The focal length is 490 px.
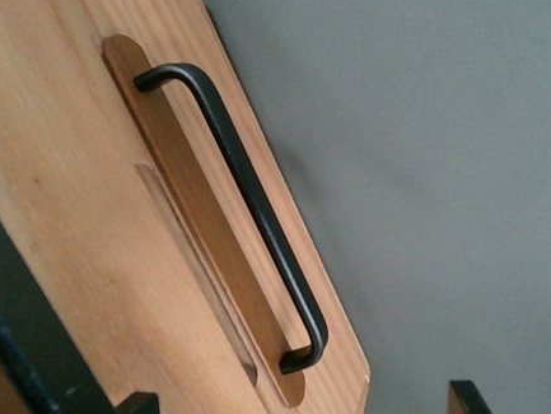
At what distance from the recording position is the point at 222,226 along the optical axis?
0.263 meters

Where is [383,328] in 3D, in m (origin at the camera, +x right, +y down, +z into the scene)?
(0.088, 0.098, 0.389)

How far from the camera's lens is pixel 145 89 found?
9.72 inches

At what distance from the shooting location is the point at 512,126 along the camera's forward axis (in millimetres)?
312

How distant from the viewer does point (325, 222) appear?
1.236 ft

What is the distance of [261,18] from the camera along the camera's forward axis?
0.345 meters

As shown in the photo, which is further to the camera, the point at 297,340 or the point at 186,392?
the point at 297,340

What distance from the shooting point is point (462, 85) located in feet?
1.032

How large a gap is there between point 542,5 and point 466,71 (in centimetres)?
5.8

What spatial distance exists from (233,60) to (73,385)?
0.295 meters

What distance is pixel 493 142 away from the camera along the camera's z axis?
31.8cm

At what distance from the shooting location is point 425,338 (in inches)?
14.94

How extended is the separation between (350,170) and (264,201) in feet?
0.426

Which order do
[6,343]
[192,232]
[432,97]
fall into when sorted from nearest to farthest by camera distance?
[6,343]
[192,232]
[432,97]

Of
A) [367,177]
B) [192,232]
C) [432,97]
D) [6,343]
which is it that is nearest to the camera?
[6,343]

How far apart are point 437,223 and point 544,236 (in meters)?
0.075

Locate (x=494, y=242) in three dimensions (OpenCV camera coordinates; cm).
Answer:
(15.8, 2.6, 33.8)

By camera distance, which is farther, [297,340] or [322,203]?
[322,203]

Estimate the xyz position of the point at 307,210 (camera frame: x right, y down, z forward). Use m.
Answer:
(0.025, 0.003, 0.379)

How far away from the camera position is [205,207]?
255 millimetres

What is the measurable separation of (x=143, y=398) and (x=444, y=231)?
269 mm

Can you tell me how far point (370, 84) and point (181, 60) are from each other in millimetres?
125

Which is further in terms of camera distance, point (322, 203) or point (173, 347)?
point (322, 203)
